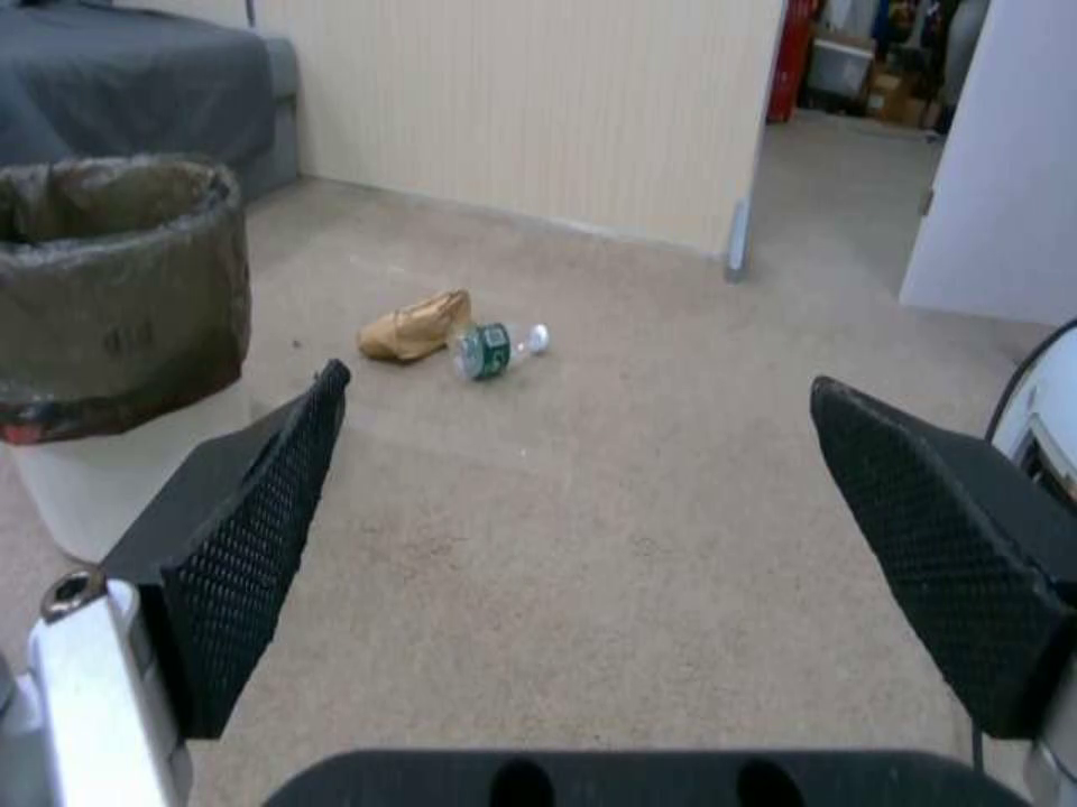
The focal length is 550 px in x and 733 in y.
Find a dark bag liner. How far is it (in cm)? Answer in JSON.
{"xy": [125, 281], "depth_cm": 44.2}
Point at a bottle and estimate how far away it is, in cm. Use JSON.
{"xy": [484, 349], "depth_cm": 83.9}
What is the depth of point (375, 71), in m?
1.432
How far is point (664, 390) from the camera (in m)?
0.894
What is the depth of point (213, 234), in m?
0.498
